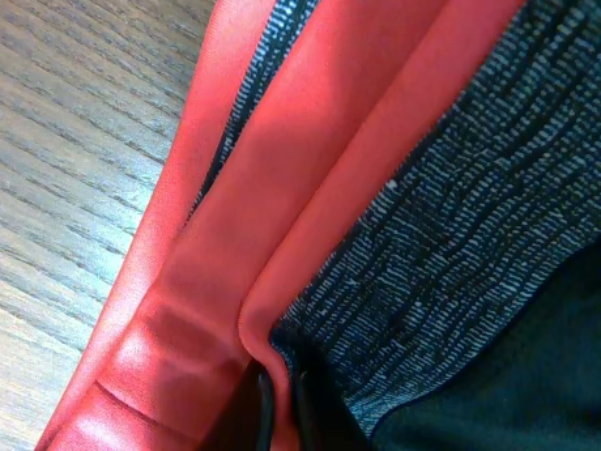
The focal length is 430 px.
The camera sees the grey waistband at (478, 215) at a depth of 8.8 centimeters.
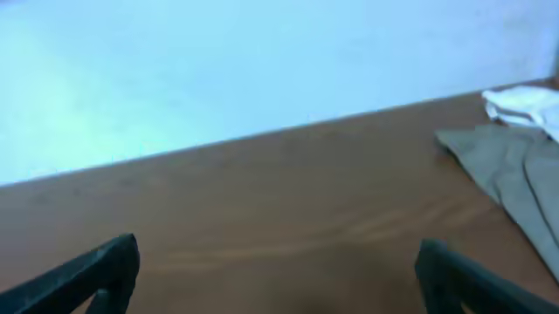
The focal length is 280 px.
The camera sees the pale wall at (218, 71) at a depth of 55.4 centimeters.
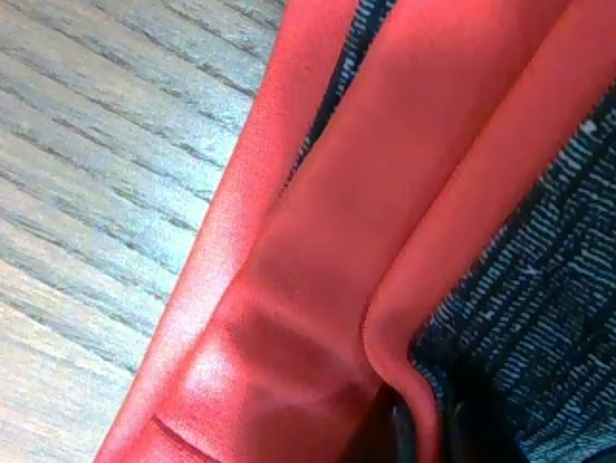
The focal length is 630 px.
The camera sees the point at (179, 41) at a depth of 9.1 centimeters.
